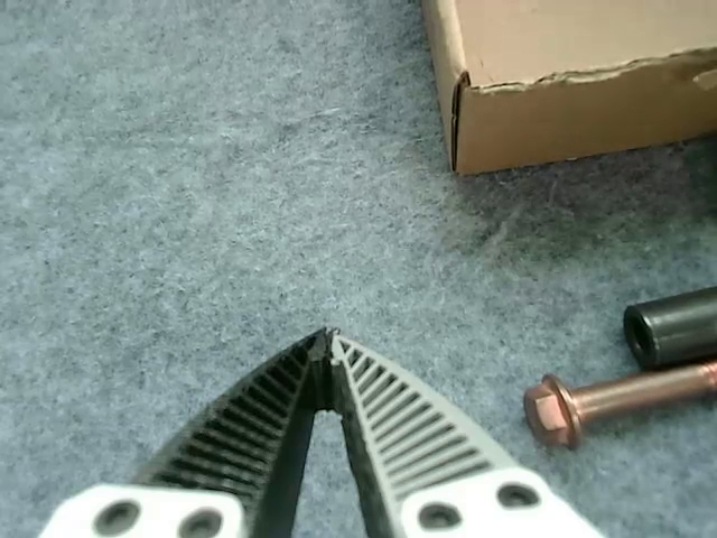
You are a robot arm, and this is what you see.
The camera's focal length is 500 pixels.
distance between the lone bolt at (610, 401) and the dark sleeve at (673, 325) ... 0.026 m
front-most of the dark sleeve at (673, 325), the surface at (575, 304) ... the dark sleeve at (673, 325)
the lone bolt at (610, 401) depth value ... 0.136 m
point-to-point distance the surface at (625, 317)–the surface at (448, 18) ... 0.097 m
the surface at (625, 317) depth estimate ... 0.147 m
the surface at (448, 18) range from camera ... 0.131 m
